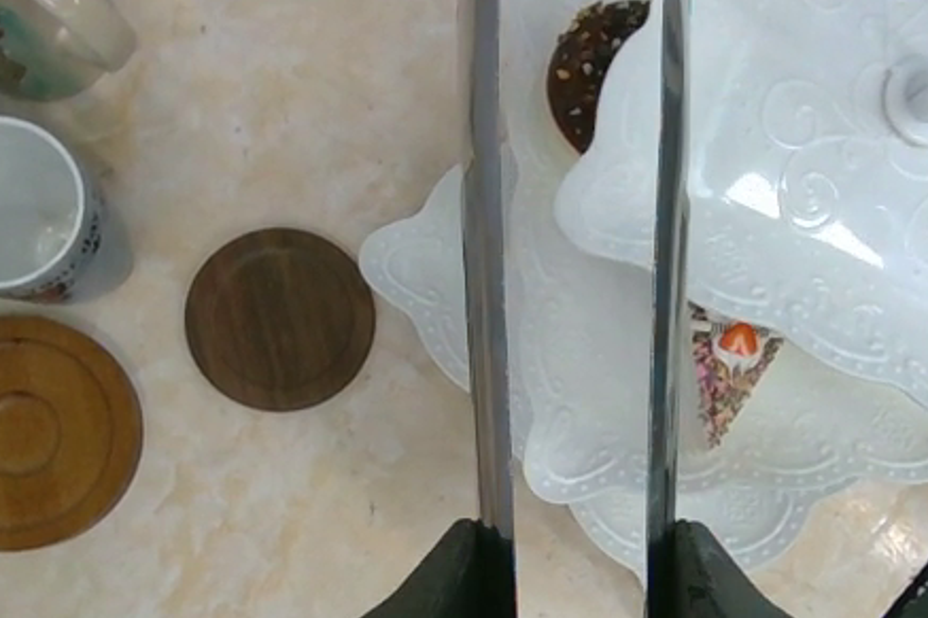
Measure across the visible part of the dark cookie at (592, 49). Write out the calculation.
Physical size ≈ 4.9 cm
Endpoints: (559, 128), (613, 3)
Size in the image = √((613 - 559)² + (128 - 3)²) = 136 px
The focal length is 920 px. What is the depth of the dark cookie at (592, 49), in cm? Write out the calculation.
Depth = focal length · physical size / size in the image = 920 · 4.9 / 136 = 33.1 cm
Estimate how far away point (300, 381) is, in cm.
44.6
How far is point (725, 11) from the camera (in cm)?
21.5
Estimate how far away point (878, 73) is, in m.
0.22
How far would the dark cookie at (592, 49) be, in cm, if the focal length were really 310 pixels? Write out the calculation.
Depth = focal length · physical size / size in the image = 310 · 4.9 / 136 = 11.2 cm
